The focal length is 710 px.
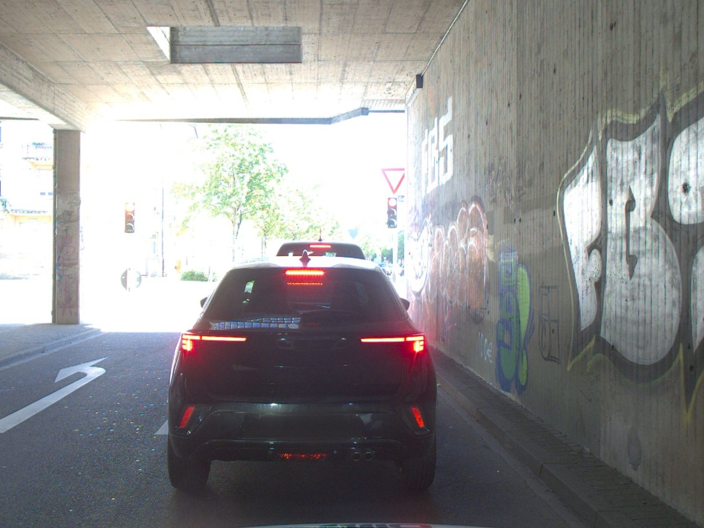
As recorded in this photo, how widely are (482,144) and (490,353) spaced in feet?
8.30

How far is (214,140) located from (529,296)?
164ft

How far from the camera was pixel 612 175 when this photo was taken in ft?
17.3

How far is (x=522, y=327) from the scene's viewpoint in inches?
292

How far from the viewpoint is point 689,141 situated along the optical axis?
4.21 meters

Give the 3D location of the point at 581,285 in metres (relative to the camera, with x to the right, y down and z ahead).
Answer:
(1.87, 0.17, 5.83)

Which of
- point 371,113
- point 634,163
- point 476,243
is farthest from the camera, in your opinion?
point 371,113

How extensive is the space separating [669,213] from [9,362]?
9027 mm

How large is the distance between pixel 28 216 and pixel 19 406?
43.5 metres

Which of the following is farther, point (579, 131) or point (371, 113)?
point (371, 113)

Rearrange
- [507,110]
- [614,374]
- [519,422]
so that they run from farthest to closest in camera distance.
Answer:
[507,110] → [519,422] → [614,374]

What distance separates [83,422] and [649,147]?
5330 mm

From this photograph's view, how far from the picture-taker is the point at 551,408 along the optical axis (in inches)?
256

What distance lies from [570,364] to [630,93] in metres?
2.21

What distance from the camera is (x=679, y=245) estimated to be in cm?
435

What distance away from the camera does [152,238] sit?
190ft

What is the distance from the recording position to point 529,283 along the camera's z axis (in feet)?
23.6

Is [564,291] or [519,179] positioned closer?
[564,291]

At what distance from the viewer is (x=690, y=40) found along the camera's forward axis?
165 inches

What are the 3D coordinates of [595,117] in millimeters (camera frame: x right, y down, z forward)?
(1906, -1093, 5594)

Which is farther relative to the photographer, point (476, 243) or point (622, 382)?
point (476, 243)

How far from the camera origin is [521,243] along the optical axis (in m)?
7.45

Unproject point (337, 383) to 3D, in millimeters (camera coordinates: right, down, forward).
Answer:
(-87, 671, 4214)
